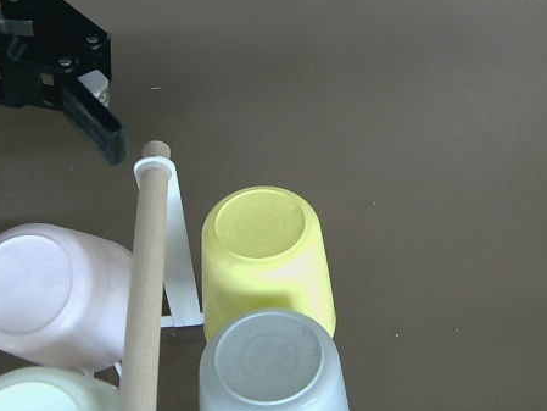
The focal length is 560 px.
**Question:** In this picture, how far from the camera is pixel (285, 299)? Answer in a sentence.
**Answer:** That's 25.9cm.

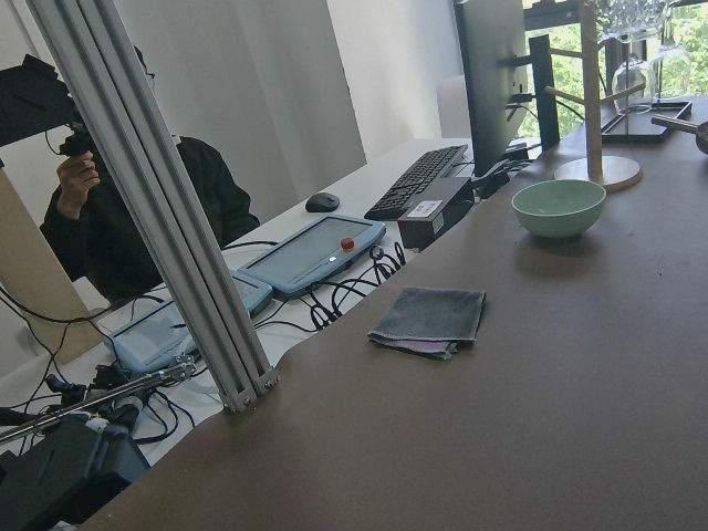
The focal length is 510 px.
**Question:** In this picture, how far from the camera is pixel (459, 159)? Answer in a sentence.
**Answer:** That's 142.0cm.

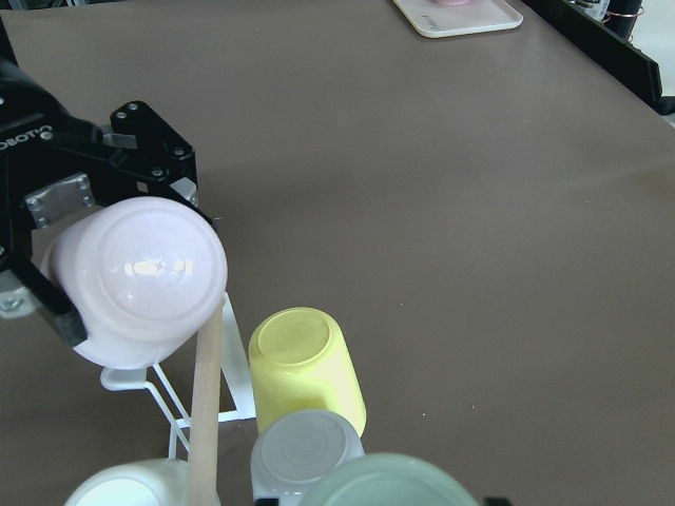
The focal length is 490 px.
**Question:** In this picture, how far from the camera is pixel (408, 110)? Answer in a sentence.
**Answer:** That's 76.7cm.

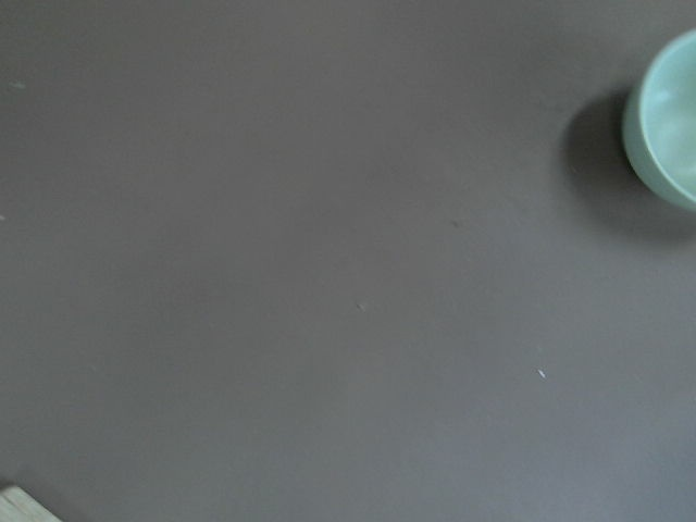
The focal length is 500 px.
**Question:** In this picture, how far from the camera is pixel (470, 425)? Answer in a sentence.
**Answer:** That's 35.4cm.

